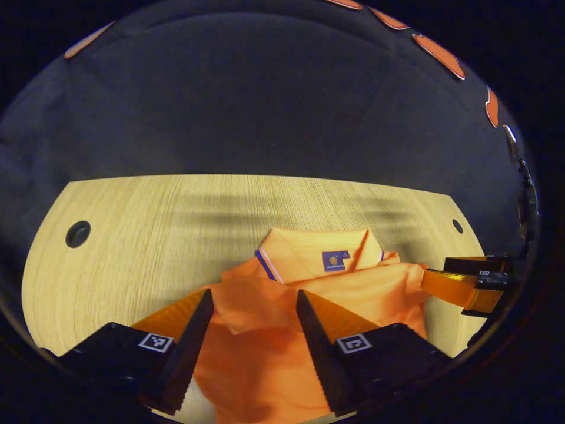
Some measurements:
Guess how far the wooden table at [144, 235] is from the lens.
A) 38.9cm B) 9.8cm C) 19.5cm D) 4.9cm
C
Guess how far the black cloth wall at [256, 106] is from the lens.
A) 20.8cm B) 11.3cm C) 6.2cm
A
Guess how far the orange polo shirt at [285, 306] is from the lens.
A) 15.7cm B) 2.3cm C) 4.4cm D) 8.3cm
A
Guess how far the surface at [230, 178] is from the lens.
A) 118.2cm B) 30.5cm C) 60.0cm D) 232.9cm
B
